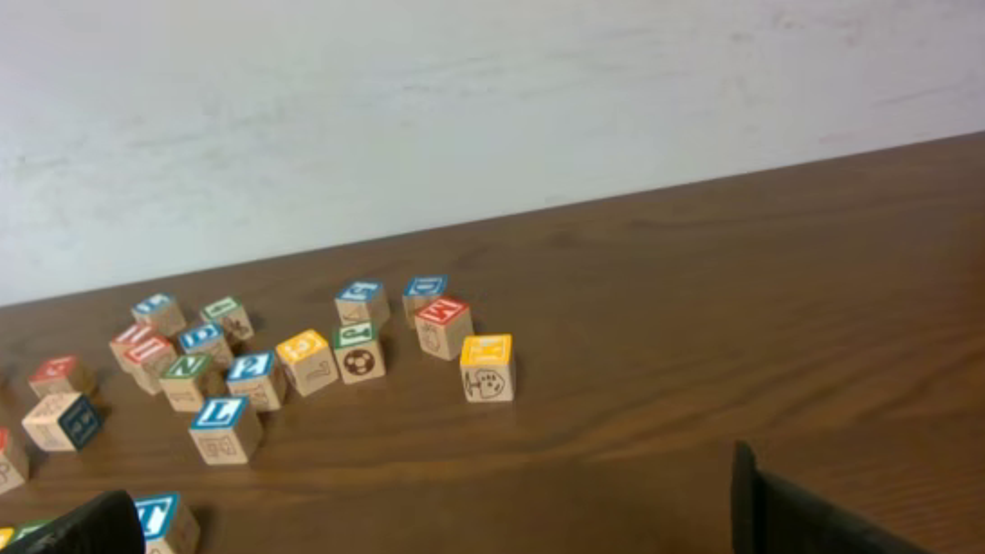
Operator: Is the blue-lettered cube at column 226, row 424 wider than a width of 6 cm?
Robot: No.
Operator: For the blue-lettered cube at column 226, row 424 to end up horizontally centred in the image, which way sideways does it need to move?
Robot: Right.
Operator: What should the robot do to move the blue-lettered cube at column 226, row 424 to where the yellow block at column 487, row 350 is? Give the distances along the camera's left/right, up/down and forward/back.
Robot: 15.8 cm right, 4.4 cm up, 1.3 cm forward.
